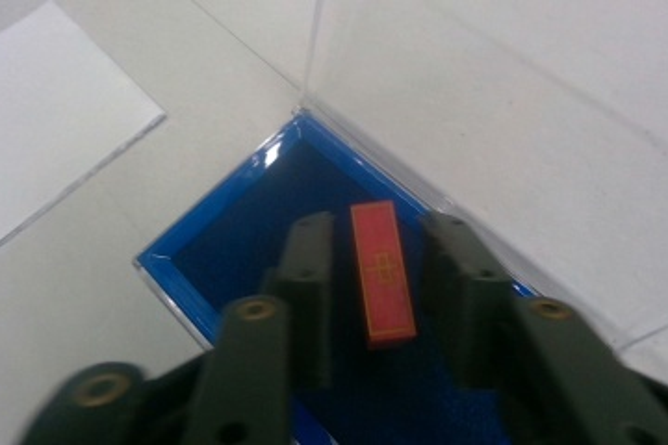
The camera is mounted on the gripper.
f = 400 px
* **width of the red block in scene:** 1 cm
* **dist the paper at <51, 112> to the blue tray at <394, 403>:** 20 cm
